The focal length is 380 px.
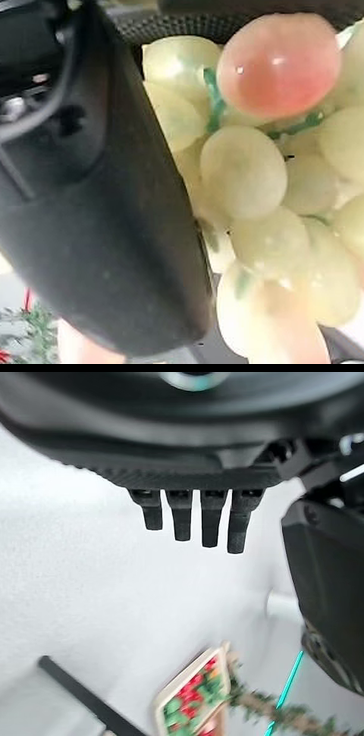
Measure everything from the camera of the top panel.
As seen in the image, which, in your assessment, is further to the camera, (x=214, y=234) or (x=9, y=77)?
(x=214, y=234)

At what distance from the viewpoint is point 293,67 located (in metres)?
0.076

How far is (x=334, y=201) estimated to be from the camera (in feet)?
0.348

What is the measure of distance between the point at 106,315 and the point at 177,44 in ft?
0.214

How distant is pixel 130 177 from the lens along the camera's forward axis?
0.205ft

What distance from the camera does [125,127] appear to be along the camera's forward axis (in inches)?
2.35

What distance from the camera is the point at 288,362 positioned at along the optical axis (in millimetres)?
100

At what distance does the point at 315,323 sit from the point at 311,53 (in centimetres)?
7.2

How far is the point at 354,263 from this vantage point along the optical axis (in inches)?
4.18

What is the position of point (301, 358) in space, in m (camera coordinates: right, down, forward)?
(0.031, 0.045, 0.101)

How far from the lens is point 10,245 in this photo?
0.064m

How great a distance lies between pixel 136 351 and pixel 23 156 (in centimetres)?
6.3

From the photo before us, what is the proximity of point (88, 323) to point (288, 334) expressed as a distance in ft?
0.167

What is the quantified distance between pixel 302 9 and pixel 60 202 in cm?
5.0

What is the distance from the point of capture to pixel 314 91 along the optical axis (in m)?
0.081

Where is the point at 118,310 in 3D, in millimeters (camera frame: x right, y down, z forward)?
(-13, 26, 80)

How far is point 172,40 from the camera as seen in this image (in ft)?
0.308

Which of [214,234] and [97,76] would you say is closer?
[97,76]

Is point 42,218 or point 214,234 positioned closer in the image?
point 42,218

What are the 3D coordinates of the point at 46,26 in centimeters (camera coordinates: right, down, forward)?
(-1.8, -2.1, 5.0)
